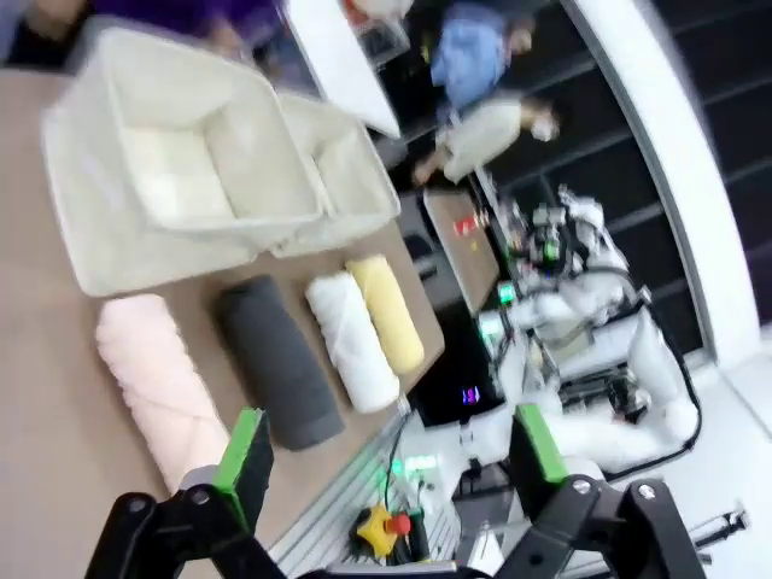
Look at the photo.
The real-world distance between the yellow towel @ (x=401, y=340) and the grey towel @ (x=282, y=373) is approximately 364 mm.
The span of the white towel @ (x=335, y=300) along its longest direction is 215 mm.
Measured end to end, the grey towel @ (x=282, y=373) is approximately 197 mm.
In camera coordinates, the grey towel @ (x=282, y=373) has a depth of 474 mm.
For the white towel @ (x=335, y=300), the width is 76 mm.
